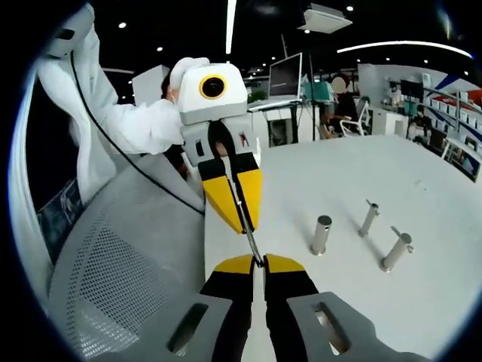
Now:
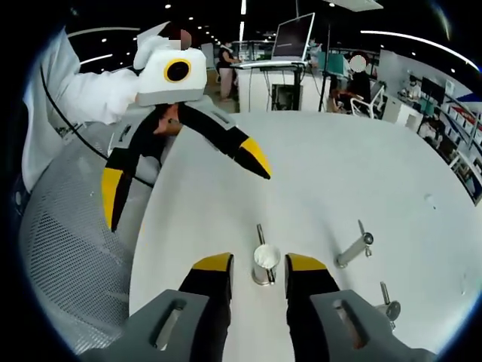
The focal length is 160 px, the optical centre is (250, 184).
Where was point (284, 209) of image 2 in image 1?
[315, 211]
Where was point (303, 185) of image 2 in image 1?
[323, 194]
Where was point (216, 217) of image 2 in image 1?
[270, 224]
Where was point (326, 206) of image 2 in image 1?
[342, 204]
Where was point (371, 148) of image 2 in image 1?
[365, 161]
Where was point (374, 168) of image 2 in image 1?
[370, 174]
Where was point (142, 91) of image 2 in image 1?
moved
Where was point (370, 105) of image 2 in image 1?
[358, 122]
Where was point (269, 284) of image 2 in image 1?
[322, 256]
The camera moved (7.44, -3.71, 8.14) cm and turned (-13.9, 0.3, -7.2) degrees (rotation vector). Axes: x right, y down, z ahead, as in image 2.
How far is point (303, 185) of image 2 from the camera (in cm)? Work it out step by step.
In image 1: (323, 194)
Lens distortion: too large to triangulate
Depth ≈ 24.5 cm
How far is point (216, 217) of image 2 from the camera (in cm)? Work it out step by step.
In image 1: (270, 224)
Lens distortion: small
With the camera's turn undone = (270, 224) rotated by (13.9, -0.3, 7.2) degrees = (266, 187)
Disparity in x = 266 - 216 = 50 px
Pixels from centre = 266 - 250 = 16 px
Depth = (focal length * move right - pixels from centre * move ahead) / disparity = (160 * 7.44 - 16 * 8.14) / 50 = (1190.4 - 130.24) / 50 = 1060.16 / 50 = 21.2 cm
